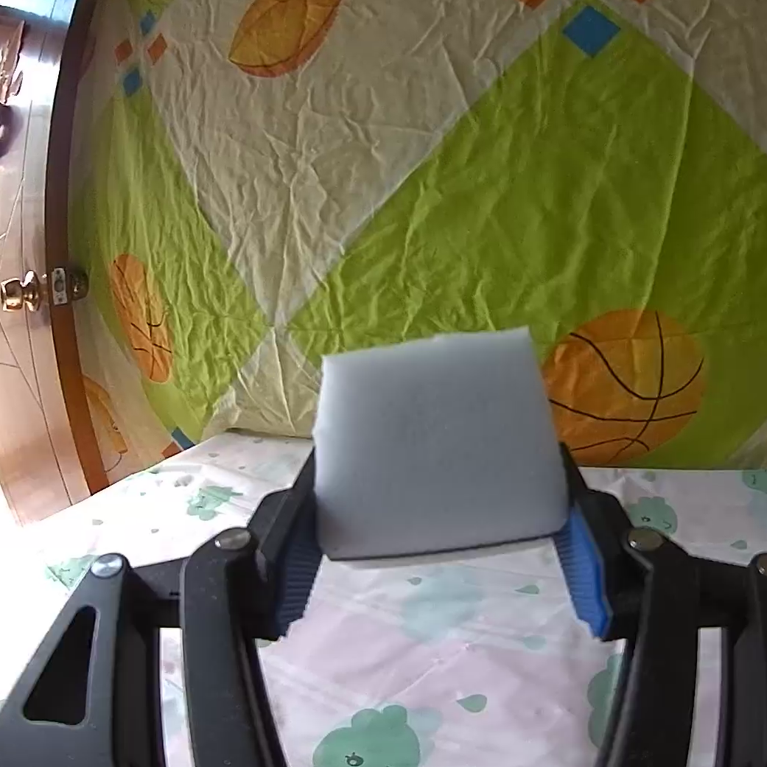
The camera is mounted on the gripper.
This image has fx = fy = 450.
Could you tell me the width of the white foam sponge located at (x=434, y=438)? 56 mm
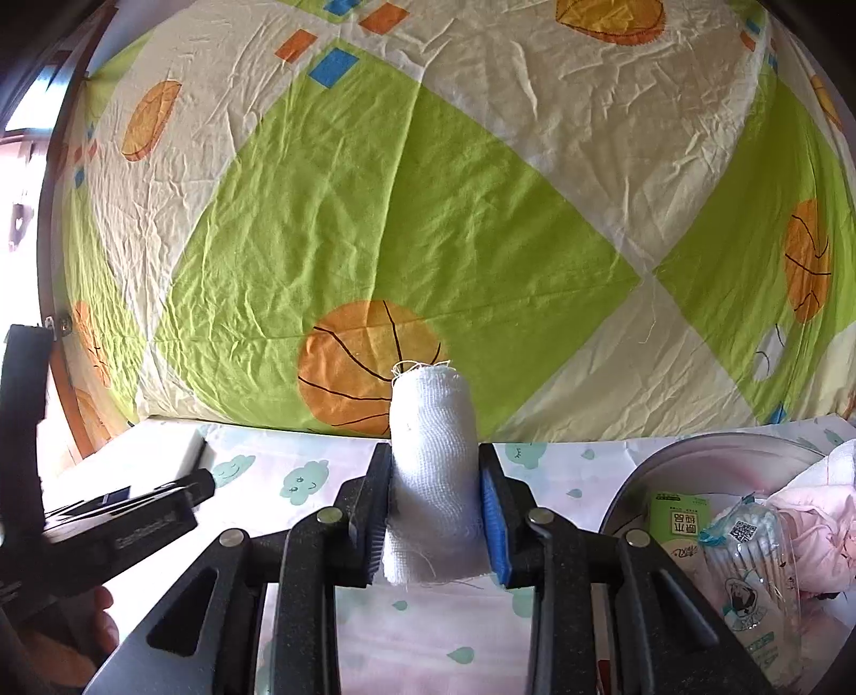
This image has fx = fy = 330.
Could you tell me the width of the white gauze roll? 28 mm
